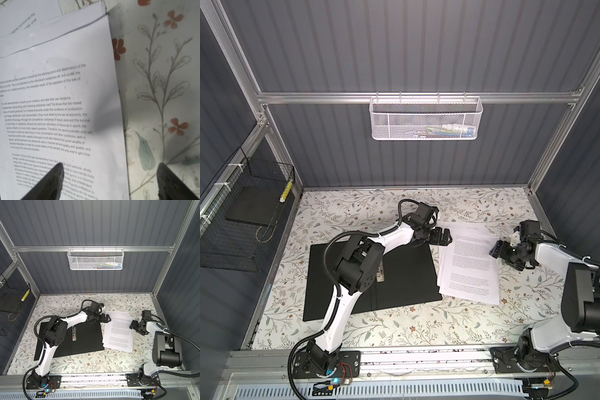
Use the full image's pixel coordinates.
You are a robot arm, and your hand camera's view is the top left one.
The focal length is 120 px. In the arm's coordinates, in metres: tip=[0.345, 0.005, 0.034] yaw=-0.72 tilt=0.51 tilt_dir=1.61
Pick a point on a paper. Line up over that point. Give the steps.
Paper: pixel (49, 108)
Where the gripper would land: (118, 154)
Gap right in the image ≈ -0.083 m
Gap up in the image ≈ 0.037 m
Image right, in the arm's axes = (cos(yaw), sin(yaw)) = (cos(-0.72), sin(-0.72)) = (0.752, -0.659)
Image up, in the arm's axes = (-sin(yaw), cos(yaw)) = (0.659, 0.752)
Move = gap right × image right + gap up × image up = -0.083 × (0.752, -0.659) + 0.037 × (0.659, 0.752) = (-0.038, 0.083) m
Target = tip + move = (0.345, 0.005) + (-0.038, 0.083) = (0.307, 0.088) m
Distance to move = √((-0.038)² + 0.083²) = 0.091 m
Lined up before moving (within 0.02 m)? 0.091 ≥ 0.02, so no
